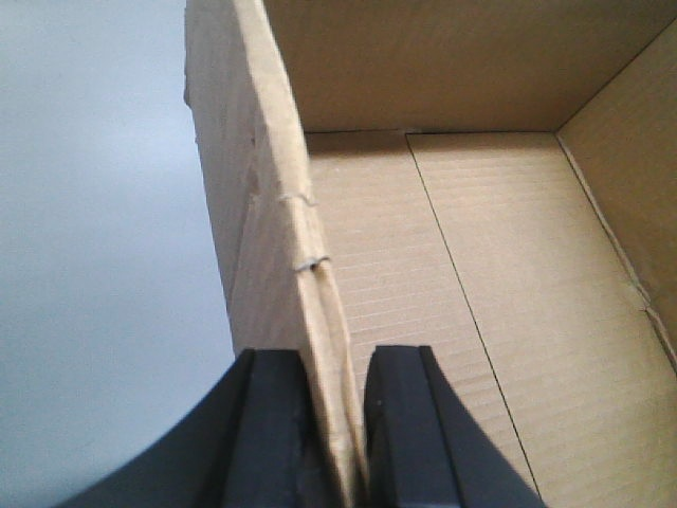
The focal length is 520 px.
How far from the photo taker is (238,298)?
0.163m

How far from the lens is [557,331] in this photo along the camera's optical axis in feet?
1.112

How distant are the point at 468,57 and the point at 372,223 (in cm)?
11.9

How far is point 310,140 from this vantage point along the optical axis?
1.179ft

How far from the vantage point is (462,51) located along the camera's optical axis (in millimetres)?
318

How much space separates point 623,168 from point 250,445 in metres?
0.396

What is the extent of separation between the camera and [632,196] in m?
0.382

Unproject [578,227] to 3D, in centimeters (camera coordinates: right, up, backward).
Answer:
(18.9, 0.2, -39.3)

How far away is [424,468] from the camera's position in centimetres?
6.9

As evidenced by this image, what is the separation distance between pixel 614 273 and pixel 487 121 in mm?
144

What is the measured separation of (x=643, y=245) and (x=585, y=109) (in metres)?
0.113

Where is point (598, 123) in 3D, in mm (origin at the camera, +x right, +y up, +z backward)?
(208, 82, -402)

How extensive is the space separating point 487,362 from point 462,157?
150 millimetres

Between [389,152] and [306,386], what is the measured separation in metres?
0.295

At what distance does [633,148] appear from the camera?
379 mm

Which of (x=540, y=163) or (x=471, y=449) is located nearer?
(x=471, y=449)

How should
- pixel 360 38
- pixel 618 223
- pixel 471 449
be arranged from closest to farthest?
pixel 471 449, pixel 360 38, pixel 618 223

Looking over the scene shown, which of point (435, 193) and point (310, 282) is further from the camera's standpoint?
point (435, 193)

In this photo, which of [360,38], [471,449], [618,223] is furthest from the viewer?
[618,223]

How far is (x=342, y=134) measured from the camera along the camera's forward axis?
0.364m

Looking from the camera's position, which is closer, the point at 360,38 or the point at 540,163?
the point at 360,38

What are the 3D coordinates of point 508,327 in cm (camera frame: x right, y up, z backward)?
(11.6, -6.2, -33.3)

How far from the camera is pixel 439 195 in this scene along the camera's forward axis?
14.46 inches
